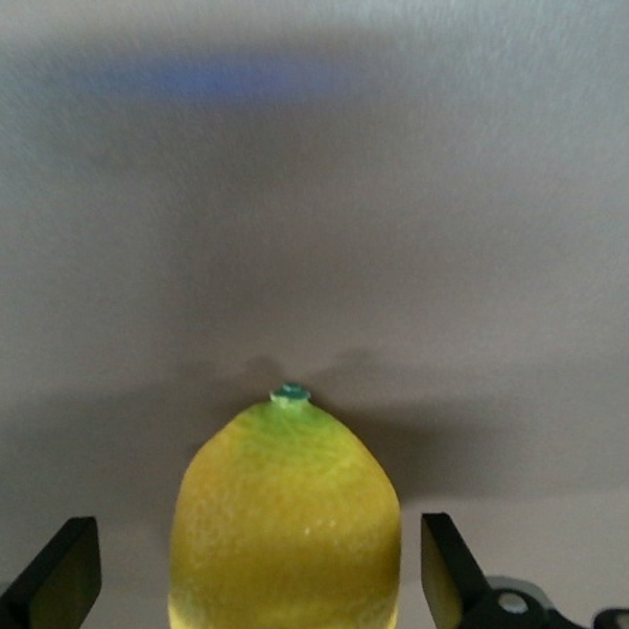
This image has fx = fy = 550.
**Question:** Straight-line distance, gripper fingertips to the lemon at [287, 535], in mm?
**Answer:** 45 millimeters

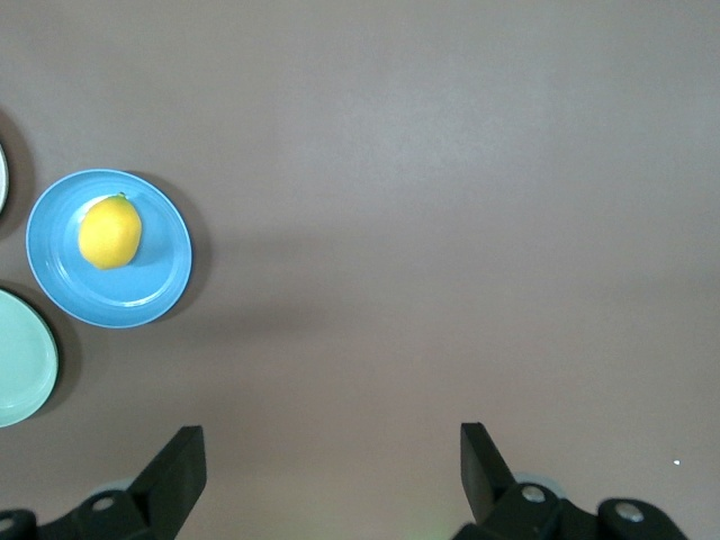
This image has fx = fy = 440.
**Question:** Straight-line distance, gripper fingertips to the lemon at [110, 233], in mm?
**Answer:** 442 millimeters

